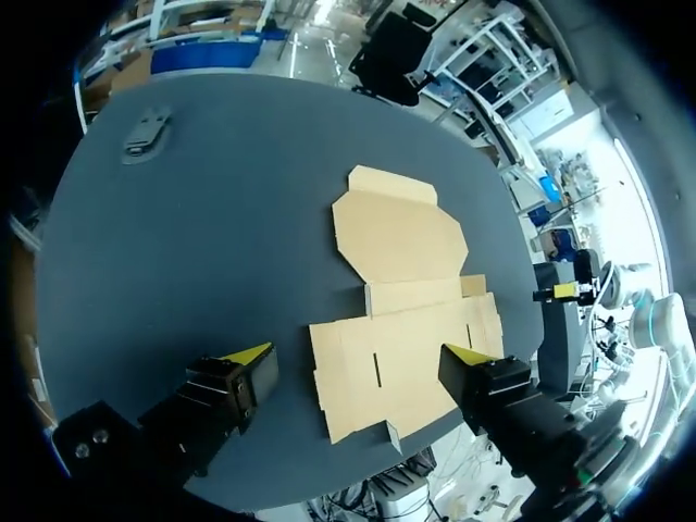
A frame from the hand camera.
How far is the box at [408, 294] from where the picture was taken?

In this image, the depth of the box at [408, 294] is roughly 12.4 inches.

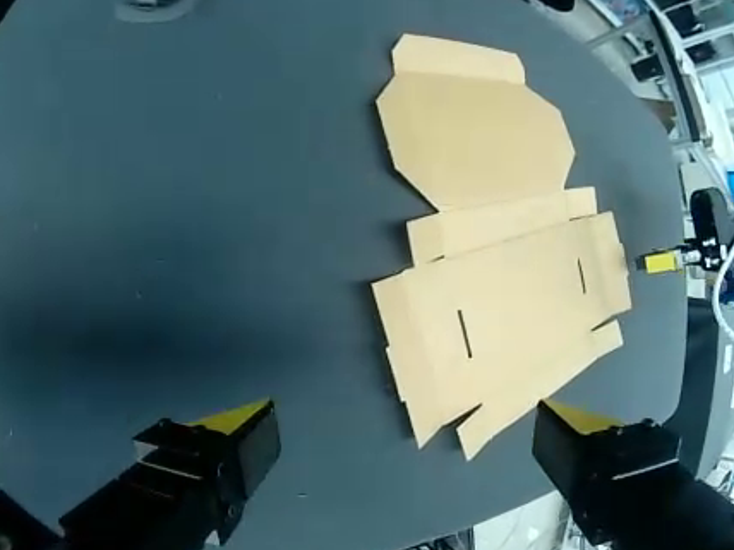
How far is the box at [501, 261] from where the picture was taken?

In this image, the depth of the box at [501, 261] is roughly 12.9 inches.

